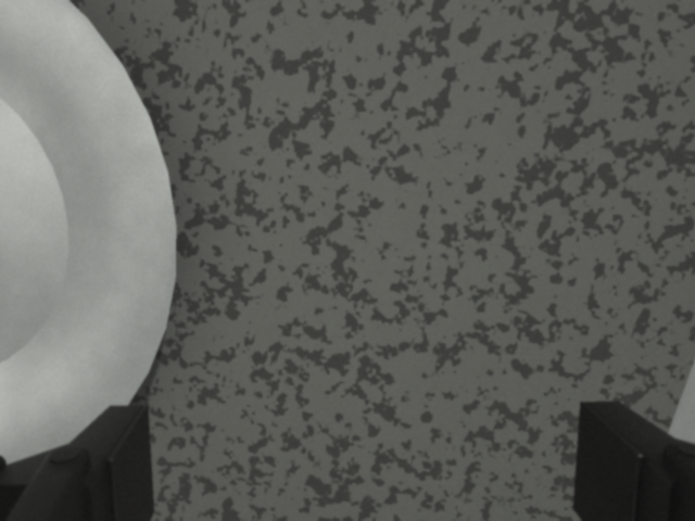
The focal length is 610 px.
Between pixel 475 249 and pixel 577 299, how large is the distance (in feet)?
0.141

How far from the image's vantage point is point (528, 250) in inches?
9.29

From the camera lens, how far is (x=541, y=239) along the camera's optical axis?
23.5cm

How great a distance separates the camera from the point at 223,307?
24.8 cm

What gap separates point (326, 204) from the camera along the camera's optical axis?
237 mm

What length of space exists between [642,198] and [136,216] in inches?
7.42

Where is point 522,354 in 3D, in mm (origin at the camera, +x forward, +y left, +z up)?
(244, -69, -37)

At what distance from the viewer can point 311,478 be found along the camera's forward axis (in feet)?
0.853

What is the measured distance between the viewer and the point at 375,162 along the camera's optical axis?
0.233 metres

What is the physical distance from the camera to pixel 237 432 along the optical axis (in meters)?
0.258

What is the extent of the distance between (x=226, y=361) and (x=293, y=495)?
0.216 feet

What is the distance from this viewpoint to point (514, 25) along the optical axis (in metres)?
0.221

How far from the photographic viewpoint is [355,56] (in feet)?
0.742

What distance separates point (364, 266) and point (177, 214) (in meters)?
0.078

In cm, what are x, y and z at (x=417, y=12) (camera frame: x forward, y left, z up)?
(22.2, -2.5, 9.0)

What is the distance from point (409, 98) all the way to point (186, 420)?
162 millimetres

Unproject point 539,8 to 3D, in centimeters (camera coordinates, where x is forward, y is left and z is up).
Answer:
(22.0, -6.7, 8.9)
